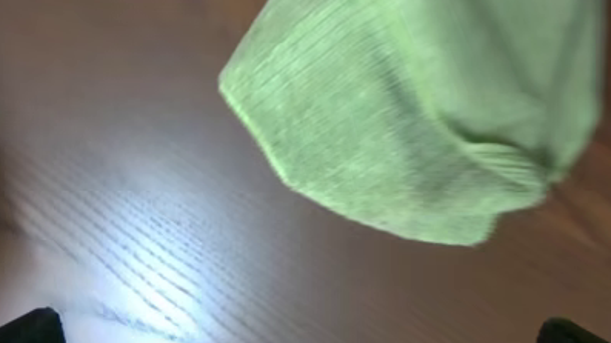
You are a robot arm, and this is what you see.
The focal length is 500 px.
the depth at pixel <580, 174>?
Roughly 10.8 inches
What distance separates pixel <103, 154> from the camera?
Roughly 12.3 inches
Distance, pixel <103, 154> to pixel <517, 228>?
Roughly 9.9 inches
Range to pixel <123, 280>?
Roughly 12.5 inches
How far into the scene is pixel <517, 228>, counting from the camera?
Roughly 11.1 inches
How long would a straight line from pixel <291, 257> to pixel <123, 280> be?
Roughly 4.4 inches
